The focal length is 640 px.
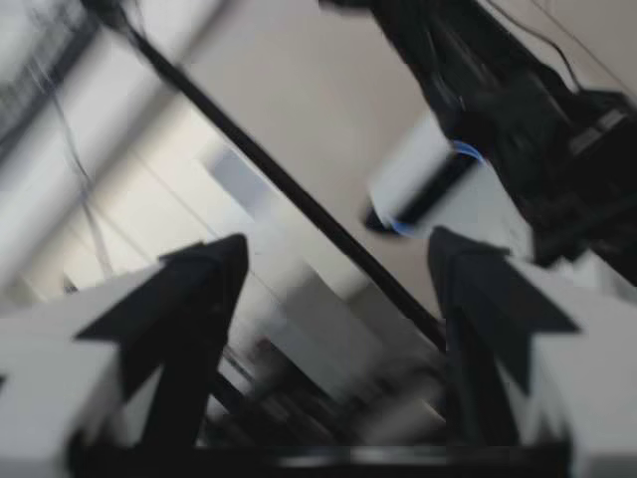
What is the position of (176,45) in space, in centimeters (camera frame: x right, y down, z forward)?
(-36.5, -53.4, 166.6)

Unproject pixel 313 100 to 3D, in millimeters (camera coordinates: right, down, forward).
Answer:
(-7, -374, 1604)

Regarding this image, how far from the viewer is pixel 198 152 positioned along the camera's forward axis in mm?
2023

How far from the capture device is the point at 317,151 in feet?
5.32

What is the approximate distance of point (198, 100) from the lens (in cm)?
94.1

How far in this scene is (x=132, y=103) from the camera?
2.03m

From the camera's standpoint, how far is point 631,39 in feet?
3.71

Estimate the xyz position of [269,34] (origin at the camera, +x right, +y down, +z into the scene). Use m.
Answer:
(-0.117, -0.540, 1.599)

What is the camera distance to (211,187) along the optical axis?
2.03 m

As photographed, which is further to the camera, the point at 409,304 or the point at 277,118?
the point at 277,118

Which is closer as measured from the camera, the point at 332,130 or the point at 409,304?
the point at 409,304

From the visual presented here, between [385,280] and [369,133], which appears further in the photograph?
[369,133]

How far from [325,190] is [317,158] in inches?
3.33

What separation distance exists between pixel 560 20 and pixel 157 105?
1281mm

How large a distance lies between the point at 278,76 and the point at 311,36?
5.06 inches

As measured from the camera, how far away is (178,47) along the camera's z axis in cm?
166.5

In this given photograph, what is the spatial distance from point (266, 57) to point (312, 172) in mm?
315

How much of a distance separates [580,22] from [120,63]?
4.538 feet

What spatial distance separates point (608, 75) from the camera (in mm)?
1160

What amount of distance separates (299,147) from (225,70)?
0.28m

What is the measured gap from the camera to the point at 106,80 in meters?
2.01
